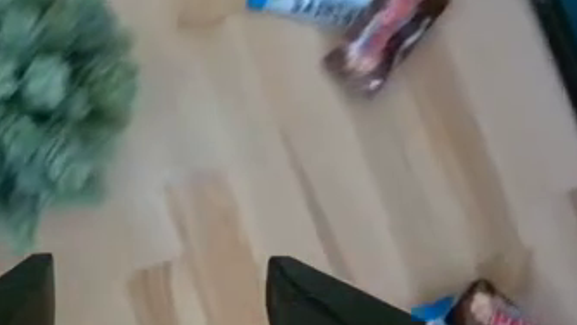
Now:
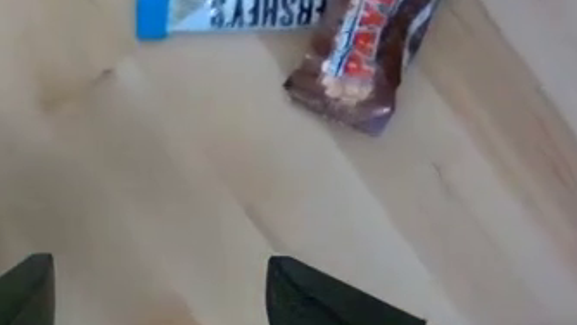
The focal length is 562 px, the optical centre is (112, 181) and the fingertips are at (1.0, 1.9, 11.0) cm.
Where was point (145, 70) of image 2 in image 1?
[244, 24]
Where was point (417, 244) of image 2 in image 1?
[377, 180]
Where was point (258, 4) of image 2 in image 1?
[322, 4]
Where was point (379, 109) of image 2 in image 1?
[375, 81]
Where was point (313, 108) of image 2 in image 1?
[337, 74]
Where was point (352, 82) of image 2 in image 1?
[365, 59]
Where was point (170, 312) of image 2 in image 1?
[213, 176]
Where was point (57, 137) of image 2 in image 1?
[180, 46]
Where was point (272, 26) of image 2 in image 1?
[326, 19]
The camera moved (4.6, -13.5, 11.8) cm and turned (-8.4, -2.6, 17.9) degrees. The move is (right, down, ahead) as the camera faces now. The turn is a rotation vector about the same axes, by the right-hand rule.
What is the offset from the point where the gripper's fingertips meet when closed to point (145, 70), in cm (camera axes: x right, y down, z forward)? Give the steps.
Match in image 1: (244, 24)
Lens distortion: small
With the camera's turn undone = (244, 24) rotated by (8.4, 2.6, -17.9) degrees = (207, -111)
Disparity in y = -111 - 70 = -181 px
Pixels from centre = -111 - 181 = -292 px
Depth = (focal length * move down - pixels from centre * move ahead) / disparity = (562 * (-13.5) - (-292) * 11.8) / (-181) = (-7587 - (-3445.6)) / (-181) = -4141.4 / (-181) = 22.9 cm
Right of the camera = (x - centre x) * depth / focal length = (145 - 112) * 22.9 / 562 = 1.3 cm
Down from the camera = (y - centre y) * depth / focal length = (70 - 181) * 22.9 / 562 = -4.5 cm
From the fingertips = (right, down, depth) - fingertips = (1.3, -4.5, 22.9) - (1.0, 1.9, 11.0) = (0.3, -6.4, 11.9) cm
Between the fingers? no
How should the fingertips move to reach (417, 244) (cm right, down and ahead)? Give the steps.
Match in image 1: (377, 180)
Lens distortion: small
With the camera's turn undone = (377, 180) rotated by (8.4, 2.6, -17.9) degrees = (388, 8)
Disparity in y = 8 - 244 = -236 px
Pixels from centre = 8 - 181 = -173 px
Depth = (focal length * move down - pixels from centre * move ahead) / disparity = (562 * (-13.5) - (-173) * 11.8) / (-236) = (-7587 - (-2041.4)) / (-236) = -5545.6 / (-236) = 23.5 cm
Right of the camera ~ 12.9 cm
Down from the camera ~ 2.7 cm
From the fingertips = (right, down, depth) - fingertips = (12.9, 2.7, 23.5) - (1.0, 1.9, 11.0) = (11.9, 0.8, 12.5) cm
Between the fingers? no
